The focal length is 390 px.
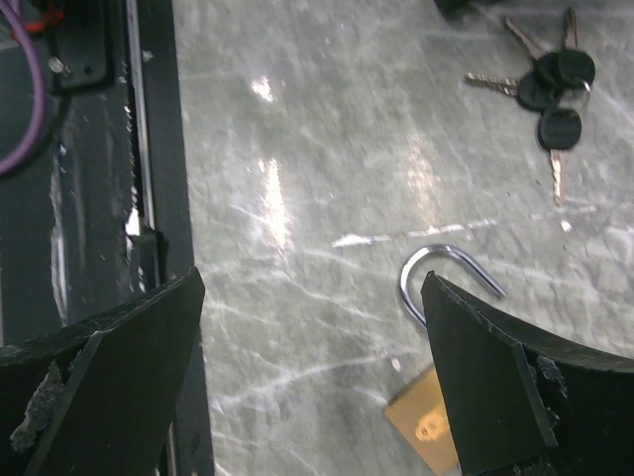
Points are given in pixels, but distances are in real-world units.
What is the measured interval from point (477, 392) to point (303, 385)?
188mm

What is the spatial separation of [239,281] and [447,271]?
0.472 ft

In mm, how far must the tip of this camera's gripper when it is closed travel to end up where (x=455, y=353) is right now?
59

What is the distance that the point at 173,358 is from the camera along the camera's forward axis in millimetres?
123

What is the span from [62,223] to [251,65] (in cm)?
18.8

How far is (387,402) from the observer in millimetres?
256

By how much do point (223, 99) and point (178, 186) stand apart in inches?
2.91

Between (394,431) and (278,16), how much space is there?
0.31 metres

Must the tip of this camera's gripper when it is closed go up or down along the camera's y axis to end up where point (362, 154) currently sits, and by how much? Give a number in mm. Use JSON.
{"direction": "up", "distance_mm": 76}

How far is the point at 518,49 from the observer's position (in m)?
0.27

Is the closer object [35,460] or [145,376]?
[35,460]

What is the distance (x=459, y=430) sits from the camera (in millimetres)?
109

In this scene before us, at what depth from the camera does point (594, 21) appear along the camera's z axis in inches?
10.23

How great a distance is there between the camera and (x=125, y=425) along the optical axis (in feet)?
0.31

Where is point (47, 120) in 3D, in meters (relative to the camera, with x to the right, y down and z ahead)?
(-0.220, -0.091, 0.305)

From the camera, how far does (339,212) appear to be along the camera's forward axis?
27.2 cm

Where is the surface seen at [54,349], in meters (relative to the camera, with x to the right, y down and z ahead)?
(-0.054, 0.023, 0.077)

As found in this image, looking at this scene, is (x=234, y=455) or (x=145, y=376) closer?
(x=145, y=376)

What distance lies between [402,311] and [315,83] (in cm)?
17.3

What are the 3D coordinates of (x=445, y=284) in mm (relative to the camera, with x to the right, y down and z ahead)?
(40, 16, 128)

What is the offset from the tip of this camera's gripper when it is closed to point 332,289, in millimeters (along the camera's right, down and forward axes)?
(11, 18, 119)

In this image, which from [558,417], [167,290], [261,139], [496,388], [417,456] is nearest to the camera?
[558,417]

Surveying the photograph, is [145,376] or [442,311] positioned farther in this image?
[442,311]

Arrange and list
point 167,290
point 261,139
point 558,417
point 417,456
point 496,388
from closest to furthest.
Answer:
point 558,417
point 496,388
point 167,290
point 417,456
point 261,139

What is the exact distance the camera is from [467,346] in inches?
4.02

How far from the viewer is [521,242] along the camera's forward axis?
25.3cm

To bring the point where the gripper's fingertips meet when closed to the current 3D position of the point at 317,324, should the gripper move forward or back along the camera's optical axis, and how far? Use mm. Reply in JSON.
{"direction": "forward", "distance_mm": 118}
